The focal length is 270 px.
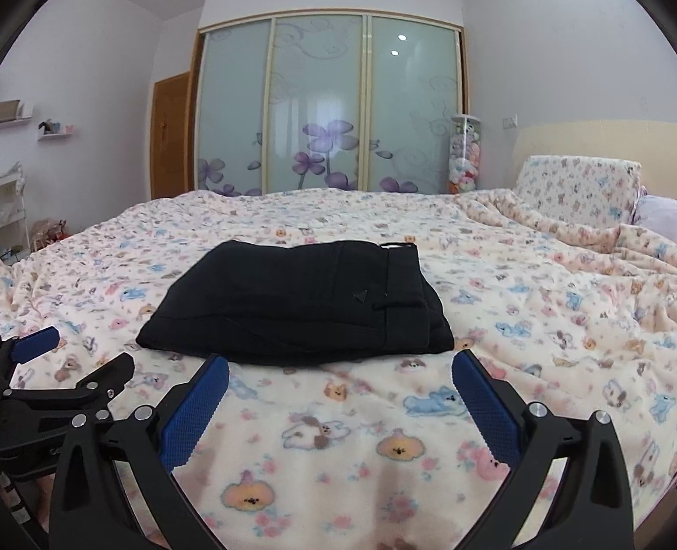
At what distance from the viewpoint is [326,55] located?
1758mm

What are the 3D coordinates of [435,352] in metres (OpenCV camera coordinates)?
(0.093, 0.075, 0.240)

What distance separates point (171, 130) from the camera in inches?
96.75

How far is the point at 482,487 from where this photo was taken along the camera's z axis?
0.099 metres

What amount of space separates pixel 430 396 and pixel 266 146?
2353 mm

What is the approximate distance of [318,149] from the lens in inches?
82.28

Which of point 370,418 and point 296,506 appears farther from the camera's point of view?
point 370,418

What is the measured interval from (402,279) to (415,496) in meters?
0.235

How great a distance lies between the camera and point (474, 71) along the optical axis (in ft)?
5.211

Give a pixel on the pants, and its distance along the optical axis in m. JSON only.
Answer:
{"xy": [297, 307], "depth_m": 0.258}

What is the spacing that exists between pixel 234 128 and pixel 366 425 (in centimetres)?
252.1

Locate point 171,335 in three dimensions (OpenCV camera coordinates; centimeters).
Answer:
(-17.2, 6.2, 23.5)

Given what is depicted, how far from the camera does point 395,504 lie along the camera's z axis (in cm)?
10.1

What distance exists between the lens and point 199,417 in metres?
0.075

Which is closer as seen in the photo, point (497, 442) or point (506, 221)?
point (497, 442)

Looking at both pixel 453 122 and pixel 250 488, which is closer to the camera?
pixel 250 488

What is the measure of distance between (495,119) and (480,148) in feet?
0.984

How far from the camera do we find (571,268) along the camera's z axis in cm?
42.7

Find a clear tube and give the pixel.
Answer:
[464,153]
